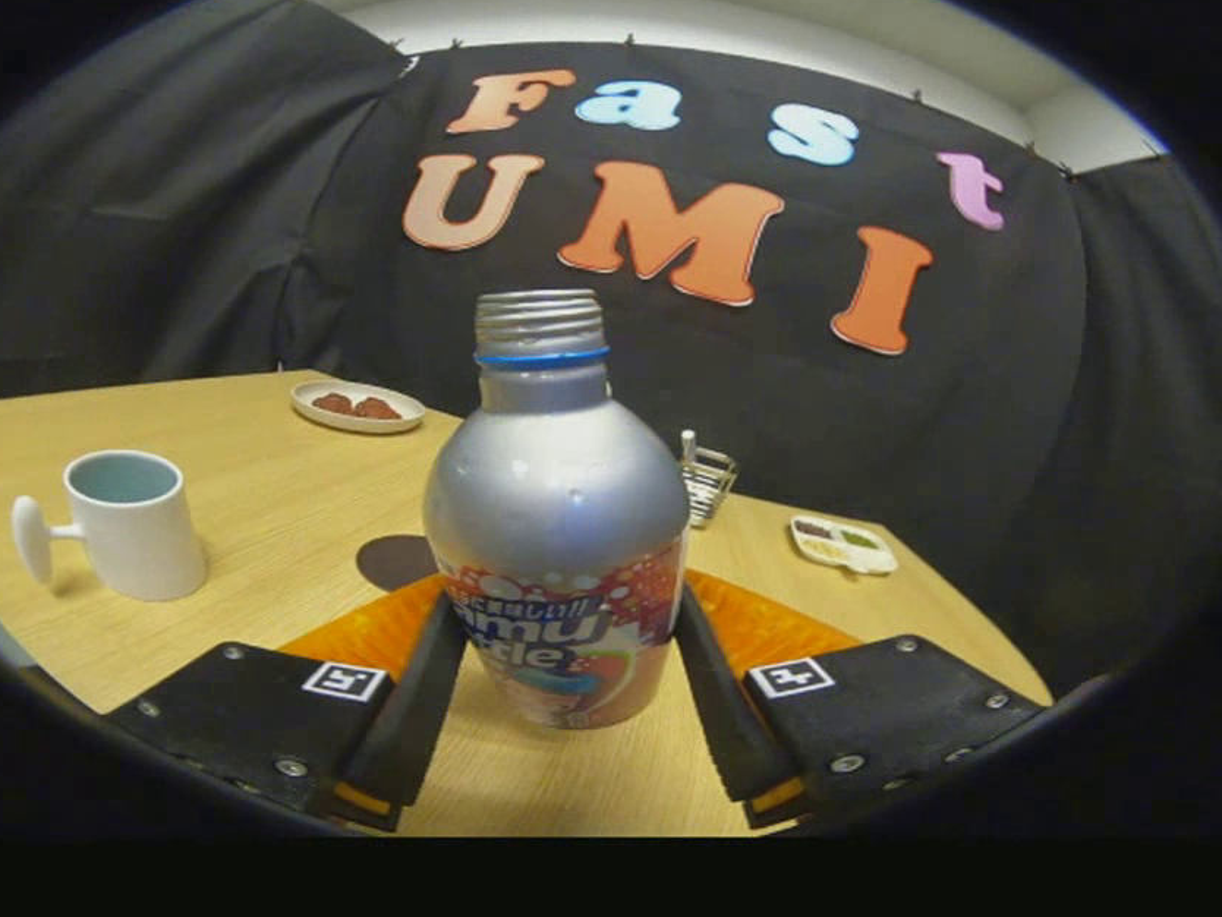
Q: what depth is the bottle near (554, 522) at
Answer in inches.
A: 3.6 in
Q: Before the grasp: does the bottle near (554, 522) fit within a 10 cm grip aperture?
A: yep
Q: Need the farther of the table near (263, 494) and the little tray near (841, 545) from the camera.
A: the little tray
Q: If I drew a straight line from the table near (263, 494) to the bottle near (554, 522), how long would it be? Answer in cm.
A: 42.6 cm
